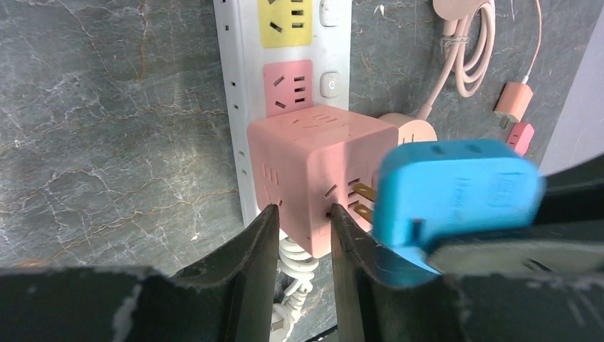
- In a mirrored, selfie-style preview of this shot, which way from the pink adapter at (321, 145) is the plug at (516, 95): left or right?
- left
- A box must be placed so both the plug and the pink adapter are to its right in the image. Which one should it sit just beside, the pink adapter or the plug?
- the pink adapter
